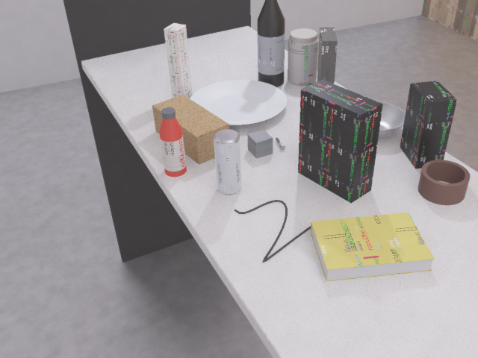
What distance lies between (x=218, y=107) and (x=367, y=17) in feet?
11.233

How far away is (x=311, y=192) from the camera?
1.123 metres

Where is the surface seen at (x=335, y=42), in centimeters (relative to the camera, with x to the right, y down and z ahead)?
(24.5, -34.5, 134.9)

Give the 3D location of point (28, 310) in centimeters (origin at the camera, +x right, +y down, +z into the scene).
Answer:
(-82.1, 51.3, 207.1)

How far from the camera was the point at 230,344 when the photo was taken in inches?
75.23

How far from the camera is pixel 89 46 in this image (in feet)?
5.677

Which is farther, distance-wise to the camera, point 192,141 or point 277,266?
point 192,141

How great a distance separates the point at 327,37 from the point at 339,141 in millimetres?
438

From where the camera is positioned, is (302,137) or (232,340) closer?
(302,137)

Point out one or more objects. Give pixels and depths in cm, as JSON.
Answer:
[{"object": "plate", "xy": [241, 101], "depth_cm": 146.4}, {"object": "box", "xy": [338, 139], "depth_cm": 103.8}]

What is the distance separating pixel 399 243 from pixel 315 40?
0.732 metres

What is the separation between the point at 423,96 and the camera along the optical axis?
1.103m

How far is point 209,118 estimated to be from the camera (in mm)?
1245

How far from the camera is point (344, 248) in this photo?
938mm

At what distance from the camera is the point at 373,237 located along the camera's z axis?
95.9 cm

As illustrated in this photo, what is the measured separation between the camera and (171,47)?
1.382m

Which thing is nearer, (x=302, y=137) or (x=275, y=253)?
(x=275, y=253)

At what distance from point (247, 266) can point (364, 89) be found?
2.801 m
